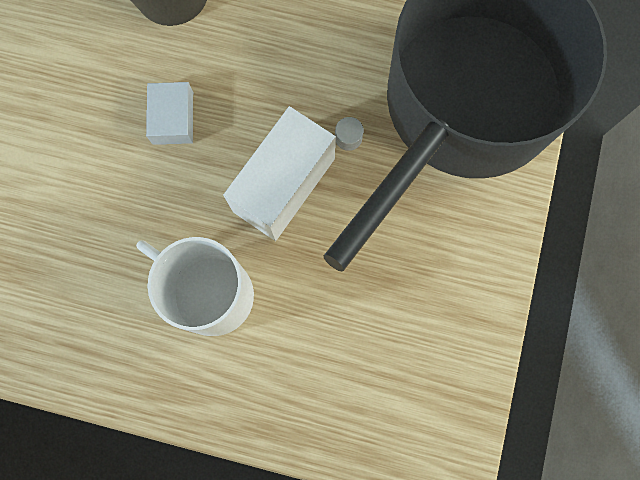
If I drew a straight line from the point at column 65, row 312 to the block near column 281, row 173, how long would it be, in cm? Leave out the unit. 27
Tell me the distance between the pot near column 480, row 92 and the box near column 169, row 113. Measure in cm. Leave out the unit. 34
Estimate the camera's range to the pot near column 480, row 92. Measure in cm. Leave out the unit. 73
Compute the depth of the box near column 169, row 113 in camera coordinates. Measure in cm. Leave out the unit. 70
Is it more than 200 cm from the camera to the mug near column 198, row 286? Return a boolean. False
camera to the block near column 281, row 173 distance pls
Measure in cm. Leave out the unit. 64
